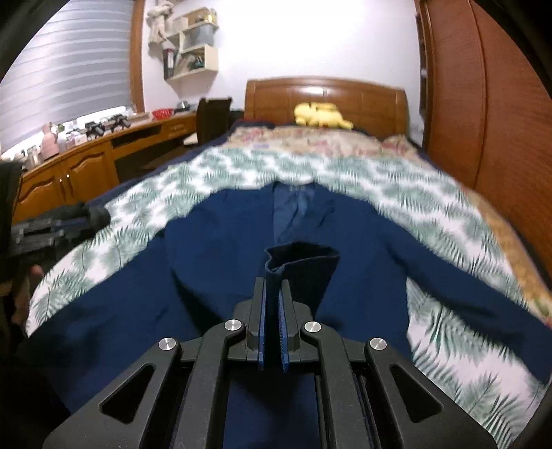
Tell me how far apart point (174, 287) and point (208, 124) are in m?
1.353

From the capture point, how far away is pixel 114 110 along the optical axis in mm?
1255

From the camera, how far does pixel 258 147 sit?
1.150m

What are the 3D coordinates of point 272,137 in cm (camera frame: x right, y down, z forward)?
(1.7, -65.5, 141.1)

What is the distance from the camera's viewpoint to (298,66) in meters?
1.499

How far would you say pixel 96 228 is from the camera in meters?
0.421

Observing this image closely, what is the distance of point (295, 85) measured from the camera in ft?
5.102

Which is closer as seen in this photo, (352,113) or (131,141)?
(131,141)

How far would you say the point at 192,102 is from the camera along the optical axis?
6.345 ft

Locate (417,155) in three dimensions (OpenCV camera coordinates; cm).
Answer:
(94.9, -47.3, 106.6)

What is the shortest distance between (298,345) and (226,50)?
2399mm

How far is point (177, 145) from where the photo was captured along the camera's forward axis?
5.426 ft

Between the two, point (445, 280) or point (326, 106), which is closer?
point (445, 280)

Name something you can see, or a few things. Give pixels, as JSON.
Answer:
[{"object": "navy sleeve cuff", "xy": [304, 263]}]

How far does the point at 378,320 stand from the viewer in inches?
8.78

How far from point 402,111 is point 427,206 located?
1490mm

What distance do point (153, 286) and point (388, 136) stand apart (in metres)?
1.813

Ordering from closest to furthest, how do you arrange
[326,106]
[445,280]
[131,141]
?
[445,280] < [131,141] < [326,106]
